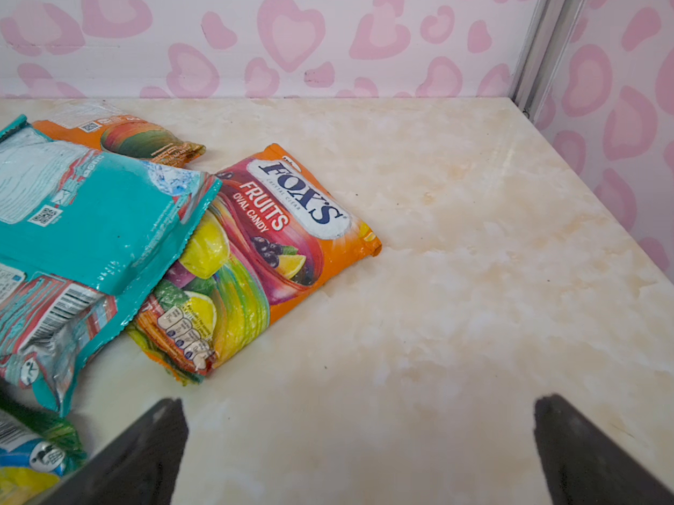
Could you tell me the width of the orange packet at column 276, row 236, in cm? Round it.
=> A grasp on the orange packet at column 276, row 236 requires a jaw opening of about 8 cm.
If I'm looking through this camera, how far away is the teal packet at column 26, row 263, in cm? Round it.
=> The teal packet at column 26, row 263 has a depth from the camera of 19 cm.
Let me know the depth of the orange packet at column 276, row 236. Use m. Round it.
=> The orange packet at column 276, row 236 is at a depth of 0.23 m.
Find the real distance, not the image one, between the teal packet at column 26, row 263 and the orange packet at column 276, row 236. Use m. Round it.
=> From the teal packet at column 26, row 263 to the orange packet at column 276, row 236 it is 0.13 m.
